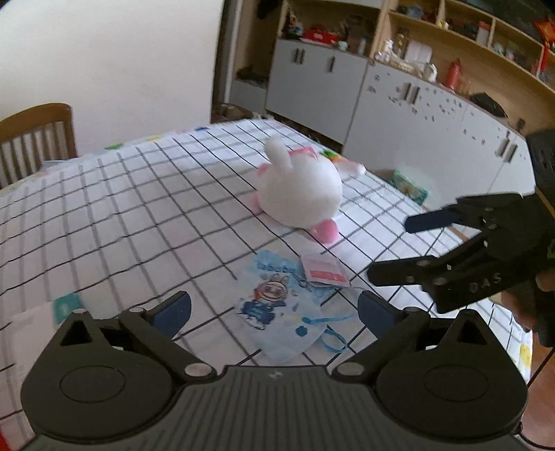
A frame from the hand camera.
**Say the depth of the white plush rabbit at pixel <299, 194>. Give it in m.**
About 0.28 metres from the camera.

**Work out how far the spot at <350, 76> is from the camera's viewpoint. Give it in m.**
Close to 1.75 metres.

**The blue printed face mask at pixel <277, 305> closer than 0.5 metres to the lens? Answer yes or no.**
Yes.

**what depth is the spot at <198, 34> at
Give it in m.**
I'd estimate 0.91 metres.

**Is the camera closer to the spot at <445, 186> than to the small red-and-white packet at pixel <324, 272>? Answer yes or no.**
No.

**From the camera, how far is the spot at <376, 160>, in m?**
About 1.94 metres from the camera.

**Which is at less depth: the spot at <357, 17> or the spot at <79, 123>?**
It's the spot at <79, 123>.

